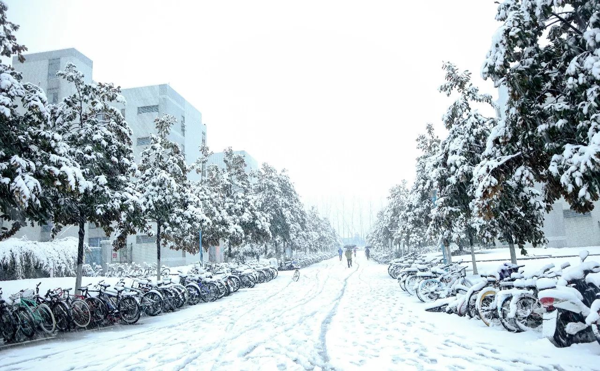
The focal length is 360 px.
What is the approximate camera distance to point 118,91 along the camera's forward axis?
449 inches

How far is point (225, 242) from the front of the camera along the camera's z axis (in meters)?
25.7

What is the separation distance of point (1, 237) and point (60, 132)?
3.11m

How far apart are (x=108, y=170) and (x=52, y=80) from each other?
31.4 meters

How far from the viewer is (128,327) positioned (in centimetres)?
880

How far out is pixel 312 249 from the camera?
56156 millimetres

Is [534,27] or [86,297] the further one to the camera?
[86,297]

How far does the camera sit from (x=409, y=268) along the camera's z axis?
13.0 metres

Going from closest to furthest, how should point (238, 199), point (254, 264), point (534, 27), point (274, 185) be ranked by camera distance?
point (534, 27), point (254, 264), point (238, 199), point (274, 185)

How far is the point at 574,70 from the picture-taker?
4836mm

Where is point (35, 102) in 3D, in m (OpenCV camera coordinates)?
(-5.15, -1.62, 7.02)

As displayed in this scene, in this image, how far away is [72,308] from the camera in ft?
27.7

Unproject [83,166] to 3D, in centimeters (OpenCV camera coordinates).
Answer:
(-579, -52, 966)

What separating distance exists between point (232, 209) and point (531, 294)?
19.7 metres

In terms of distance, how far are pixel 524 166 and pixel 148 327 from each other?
28.5 feet

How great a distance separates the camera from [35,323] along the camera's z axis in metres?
7.71

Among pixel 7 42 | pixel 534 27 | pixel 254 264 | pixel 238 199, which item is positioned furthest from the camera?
pixel 238 199

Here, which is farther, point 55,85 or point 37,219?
point 55,85

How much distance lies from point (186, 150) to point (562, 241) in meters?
37.7

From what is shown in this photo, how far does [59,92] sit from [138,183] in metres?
27.8

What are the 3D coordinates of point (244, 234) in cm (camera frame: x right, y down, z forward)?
(-379, 334, 2464)

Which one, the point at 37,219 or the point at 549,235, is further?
the point at 549,235

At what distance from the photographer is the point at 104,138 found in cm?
1020
